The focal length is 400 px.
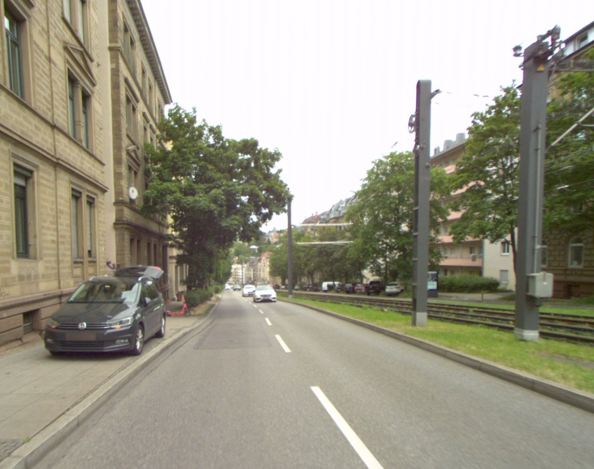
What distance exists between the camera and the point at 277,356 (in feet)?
30.5

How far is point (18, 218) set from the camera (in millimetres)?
8122

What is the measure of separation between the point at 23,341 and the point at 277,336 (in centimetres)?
731

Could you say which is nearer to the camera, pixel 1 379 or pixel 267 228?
pixel 1 379

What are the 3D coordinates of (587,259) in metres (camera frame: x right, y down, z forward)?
(18.68, 1.93, 29.95)

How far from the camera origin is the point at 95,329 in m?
6.66

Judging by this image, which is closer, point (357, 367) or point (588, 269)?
point (357, 367)

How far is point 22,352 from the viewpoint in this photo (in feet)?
25.7

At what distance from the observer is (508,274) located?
4226 centimetres

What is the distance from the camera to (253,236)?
2128 cm

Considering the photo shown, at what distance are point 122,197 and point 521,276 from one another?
15.1 metres

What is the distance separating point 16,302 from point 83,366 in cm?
253

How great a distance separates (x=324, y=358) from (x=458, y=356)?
2.64 m

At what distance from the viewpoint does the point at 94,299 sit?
874cm

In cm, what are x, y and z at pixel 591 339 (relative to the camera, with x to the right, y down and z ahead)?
(728, 274, 1124)

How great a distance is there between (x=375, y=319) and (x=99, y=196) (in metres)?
11.3

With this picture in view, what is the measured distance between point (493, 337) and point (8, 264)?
39.9 ft

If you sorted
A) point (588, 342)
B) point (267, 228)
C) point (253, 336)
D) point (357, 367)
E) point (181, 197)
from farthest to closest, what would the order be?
point (267, 228), point (181, 197), point (253, 336), point (588, 342), point (357, 367)

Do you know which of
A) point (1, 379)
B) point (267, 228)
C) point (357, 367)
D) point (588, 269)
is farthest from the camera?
point (588, 269)

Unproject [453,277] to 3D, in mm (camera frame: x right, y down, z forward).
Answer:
(16531, 4922, 46942)

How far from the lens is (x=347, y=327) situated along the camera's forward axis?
14665 millimetres

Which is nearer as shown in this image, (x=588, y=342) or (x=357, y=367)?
(x=357, y=367)

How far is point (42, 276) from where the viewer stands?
30.1 feet
